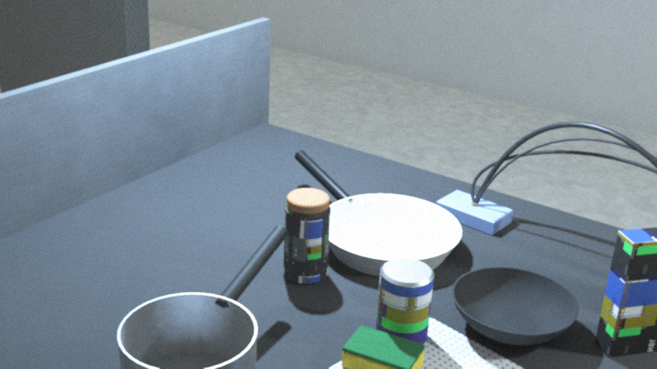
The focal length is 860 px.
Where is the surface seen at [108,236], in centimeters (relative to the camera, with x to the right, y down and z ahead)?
(-37.2, 8.8, 146.2)

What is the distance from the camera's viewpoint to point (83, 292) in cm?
130.1

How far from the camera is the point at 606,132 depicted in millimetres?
1354

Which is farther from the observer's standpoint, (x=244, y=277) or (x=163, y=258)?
(x=163, y=258)

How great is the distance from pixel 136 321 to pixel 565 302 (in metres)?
0.616

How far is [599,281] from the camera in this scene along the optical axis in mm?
1398

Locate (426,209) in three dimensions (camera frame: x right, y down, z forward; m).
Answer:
(0.174, 0.045, 1.531)

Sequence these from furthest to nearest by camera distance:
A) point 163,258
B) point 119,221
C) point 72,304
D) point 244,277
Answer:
point 119,221 > point 163,258 > point 72,304 > point 244,277

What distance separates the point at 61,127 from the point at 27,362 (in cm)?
47.9

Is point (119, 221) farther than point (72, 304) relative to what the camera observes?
Yes

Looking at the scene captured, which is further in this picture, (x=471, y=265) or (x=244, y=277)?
(x=471, y=265)

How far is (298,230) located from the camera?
4.277ft

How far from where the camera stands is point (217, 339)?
1.158 metres

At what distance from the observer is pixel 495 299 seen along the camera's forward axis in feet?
4.306

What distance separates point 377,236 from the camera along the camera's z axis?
149.4cm

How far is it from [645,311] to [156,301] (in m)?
0.665

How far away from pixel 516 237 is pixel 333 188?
0.336 meters

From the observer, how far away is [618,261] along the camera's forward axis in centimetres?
116.7

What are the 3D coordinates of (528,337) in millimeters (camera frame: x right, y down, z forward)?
(271, 208, 1169)

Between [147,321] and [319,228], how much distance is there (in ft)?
1.018

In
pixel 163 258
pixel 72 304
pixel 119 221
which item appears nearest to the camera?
pixel 72 304

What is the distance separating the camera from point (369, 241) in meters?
1.479

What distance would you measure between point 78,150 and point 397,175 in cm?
62.4
